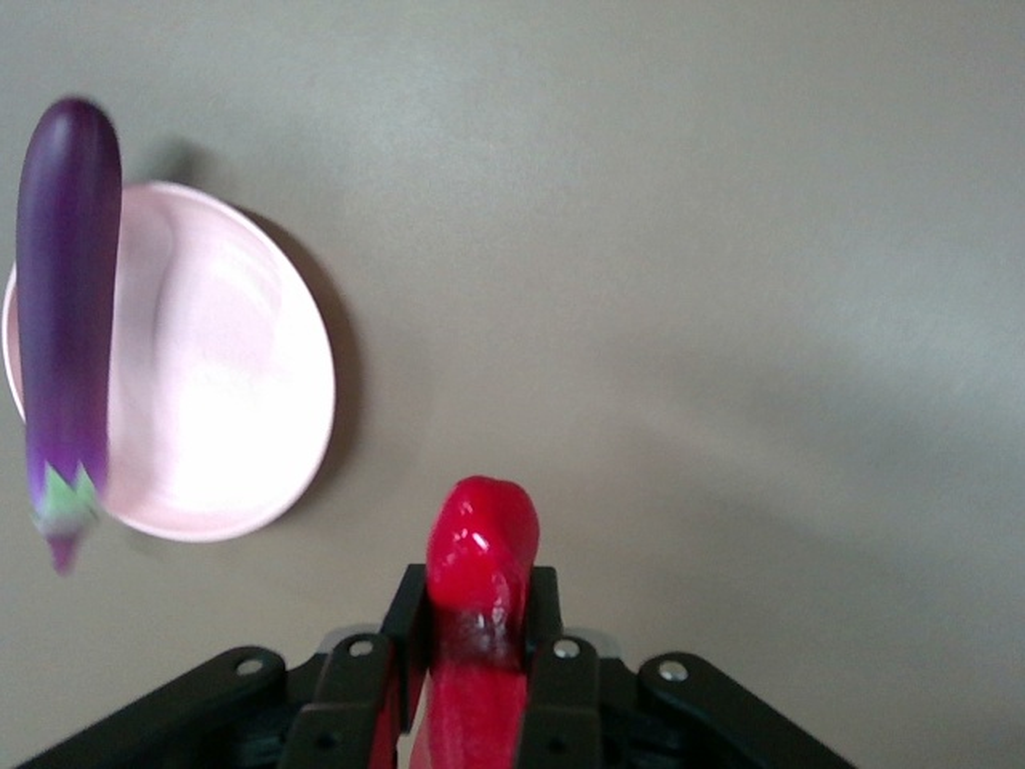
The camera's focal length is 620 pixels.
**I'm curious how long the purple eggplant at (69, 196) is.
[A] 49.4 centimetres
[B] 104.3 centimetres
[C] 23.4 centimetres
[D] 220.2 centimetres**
C

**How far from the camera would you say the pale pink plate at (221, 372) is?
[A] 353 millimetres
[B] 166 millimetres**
A

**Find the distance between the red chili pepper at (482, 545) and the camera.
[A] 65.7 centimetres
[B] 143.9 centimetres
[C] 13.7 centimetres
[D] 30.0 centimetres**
C

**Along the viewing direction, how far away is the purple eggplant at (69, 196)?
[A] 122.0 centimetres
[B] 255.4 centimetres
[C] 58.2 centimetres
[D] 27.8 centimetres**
D

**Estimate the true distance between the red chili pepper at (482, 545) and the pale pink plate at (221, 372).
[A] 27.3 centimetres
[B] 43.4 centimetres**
A

